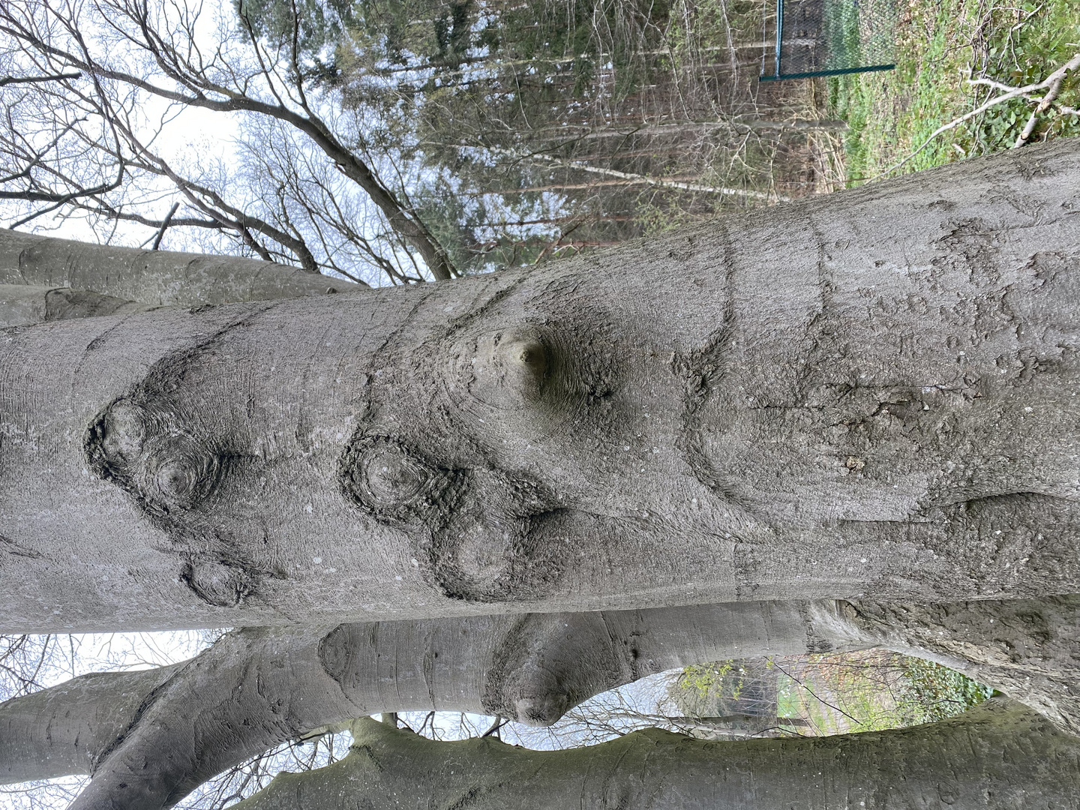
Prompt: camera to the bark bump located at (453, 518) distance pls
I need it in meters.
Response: 1.317 m

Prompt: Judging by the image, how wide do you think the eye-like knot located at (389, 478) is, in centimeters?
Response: 15.1 cm

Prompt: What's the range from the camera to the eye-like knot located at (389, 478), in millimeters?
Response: 1294 mm

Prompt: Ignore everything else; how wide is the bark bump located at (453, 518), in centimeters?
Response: 17.7 cm

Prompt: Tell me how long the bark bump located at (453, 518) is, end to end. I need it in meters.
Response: 0.358 m

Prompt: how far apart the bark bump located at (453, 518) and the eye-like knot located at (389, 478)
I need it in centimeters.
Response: 11.1 cm

